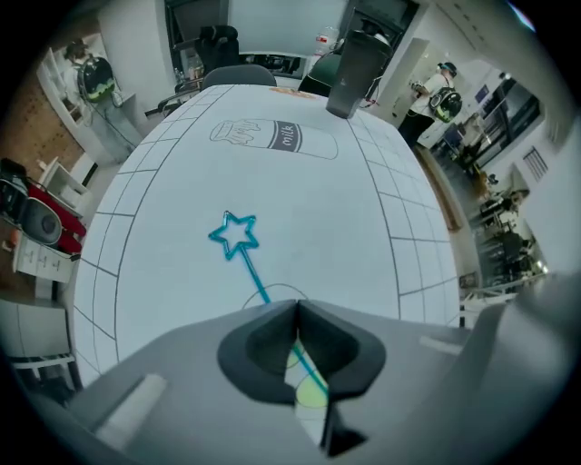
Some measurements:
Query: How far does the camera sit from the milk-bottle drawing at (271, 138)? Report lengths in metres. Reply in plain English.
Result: The milk-bottle drawing at (271, 138) sits about 0.178 m away.
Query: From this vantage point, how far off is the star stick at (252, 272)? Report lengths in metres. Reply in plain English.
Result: It's 0.112 m away.
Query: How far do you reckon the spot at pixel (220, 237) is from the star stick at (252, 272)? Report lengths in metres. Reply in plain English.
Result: About 0.044 m apart.
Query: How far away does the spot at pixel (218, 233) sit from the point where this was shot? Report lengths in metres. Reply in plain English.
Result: The spot at pixel (218, 233) sits about 0.118 m away.
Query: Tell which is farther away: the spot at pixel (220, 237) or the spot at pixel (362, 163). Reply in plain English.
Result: The spot at pixel (362, 163) is deeper.
